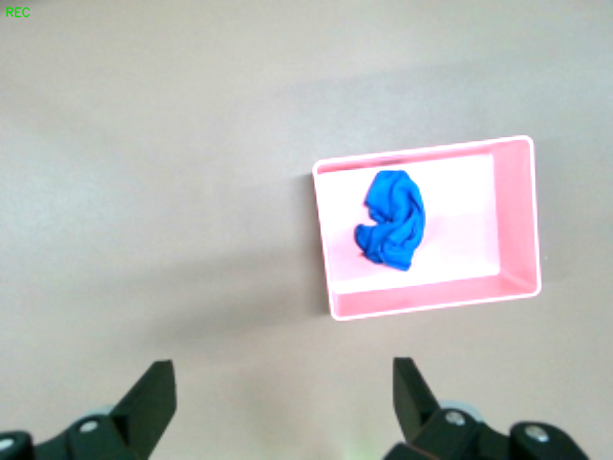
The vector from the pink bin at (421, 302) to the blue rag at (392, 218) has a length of 5.6 inches.
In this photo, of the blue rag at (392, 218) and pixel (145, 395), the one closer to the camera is pixel (145, 395).
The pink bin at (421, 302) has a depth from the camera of 23.1 inches.
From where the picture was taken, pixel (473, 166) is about 24.8 inches away.
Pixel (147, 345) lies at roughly 26.1 inches from the camera.
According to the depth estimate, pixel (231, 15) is 23.5 inches from the camera.
